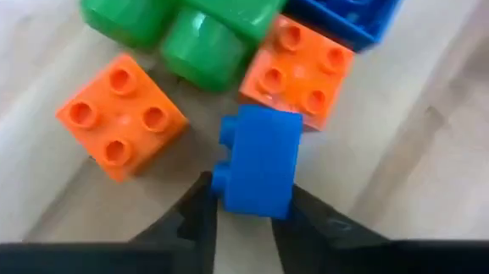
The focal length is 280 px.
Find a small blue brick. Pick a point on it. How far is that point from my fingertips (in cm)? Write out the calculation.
Where the fingertips would meet: pixel (245, 184), depth ≈ 11.0 cm
Small blue brick: pixel (259, 159), depth ≈ 7.7 cm
Forward = object depth - fingertip depth = 7.7 - 11.0 = -3.3 cm
Right of the fingertips ≈ 0.1 cm
Down from the fingertips ≈ -1.3 cm
Distance = sqrt(forward^2 + right^2 + down^2) = sqrt((-3.3)^2 + 0.1^2 + (-1.3)^2) = 3.5 cm
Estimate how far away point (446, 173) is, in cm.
11.8
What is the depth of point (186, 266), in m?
0.050
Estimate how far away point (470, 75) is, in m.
0.119
